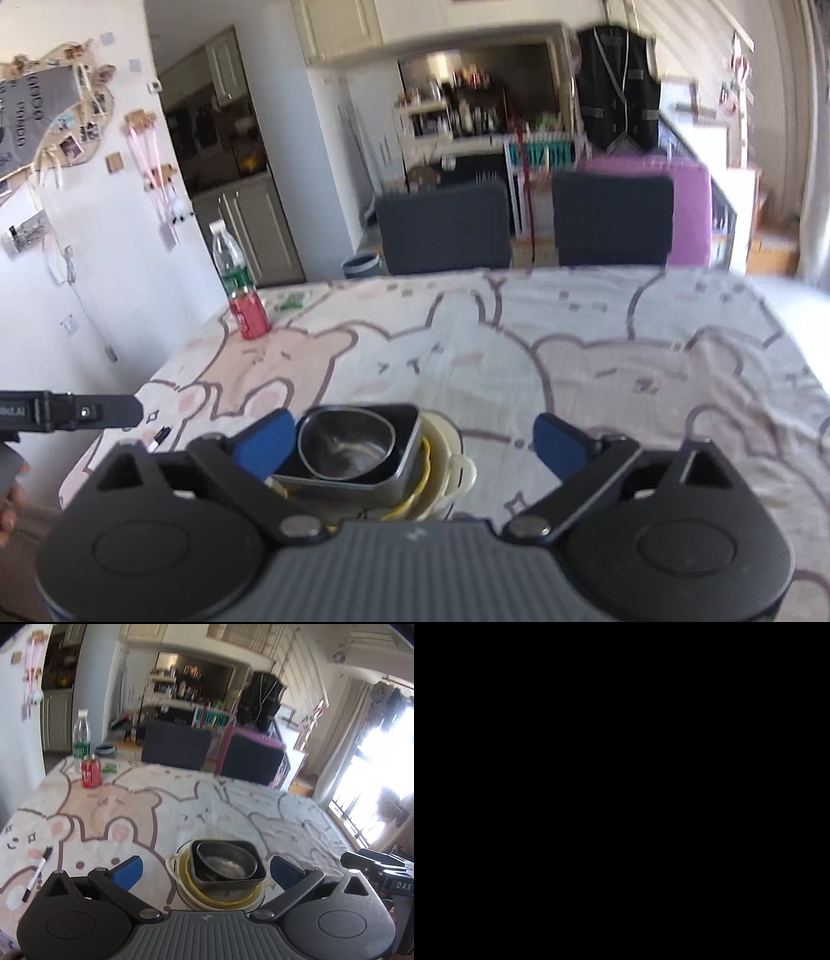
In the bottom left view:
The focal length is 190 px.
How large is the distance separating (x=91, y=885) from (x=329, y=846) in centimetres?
78.8

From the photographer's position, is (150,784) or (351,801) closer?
(150,784)

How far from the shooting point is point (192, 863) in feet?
1.098

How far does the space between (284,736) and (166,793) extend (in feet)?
7.005

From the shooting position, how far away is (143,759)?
3.511 feet

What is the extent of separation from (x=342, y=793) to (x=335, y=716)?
1.335 m

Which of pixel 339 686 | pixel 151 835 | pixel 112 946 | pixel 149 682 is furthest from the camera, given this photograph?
pixel 339 686

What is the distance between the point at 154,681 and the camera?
5.791 feet

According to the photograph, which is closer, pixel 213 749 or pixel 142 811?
pixel 142 811

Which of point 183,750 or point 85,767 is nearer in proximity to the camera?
point 85,767

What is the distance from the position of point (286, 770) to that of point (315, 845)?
2.163 metres

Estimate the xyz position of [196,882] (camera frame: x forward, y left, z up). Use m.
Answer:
(0.313, 0.018, -0.118)

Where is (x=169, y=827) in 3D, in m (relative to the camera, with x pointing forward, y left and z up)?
(0.513, 0.099, -0.041)

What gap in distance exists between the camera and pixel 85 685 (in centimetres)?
147.4

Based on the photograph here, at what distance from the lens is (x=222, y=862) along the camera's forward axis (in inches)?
14.96

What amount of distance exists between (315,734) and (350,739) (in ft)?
2.058

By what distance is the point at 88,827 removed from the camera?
0.427m

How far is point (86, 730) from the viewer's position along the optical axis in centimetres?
49.9

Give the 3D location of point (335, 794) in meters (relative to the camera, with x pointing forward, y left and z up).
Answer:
(2.726, -2.184, 0.301)

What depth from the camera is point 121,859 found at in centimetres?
39.2

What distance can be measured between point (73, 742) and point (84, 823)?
30.5cm

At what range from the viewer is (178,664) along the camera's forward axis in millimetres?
1856

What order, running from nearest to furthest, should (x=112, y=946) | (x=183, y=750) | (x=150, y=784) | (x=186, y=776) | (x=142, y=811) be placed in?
(x=112, y=946) → (x=142, y=811) → (x=150, y=784) → (x=186, y=776) → (x=183, y=750)
